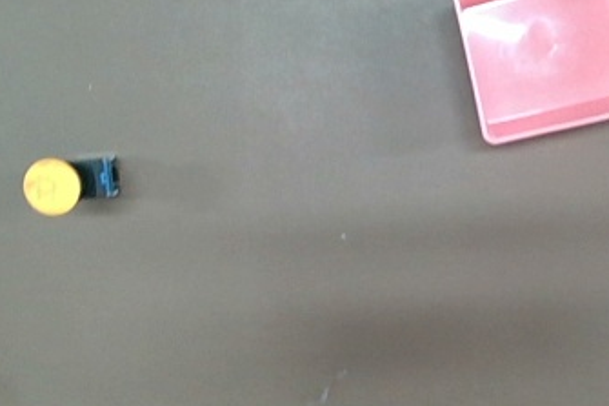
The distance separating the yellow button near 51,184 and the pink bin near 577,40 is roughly fifteen inches.
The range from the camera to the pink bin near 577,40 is twenty-one inches.
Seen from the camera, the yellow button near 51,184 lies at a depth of nineteen inches.
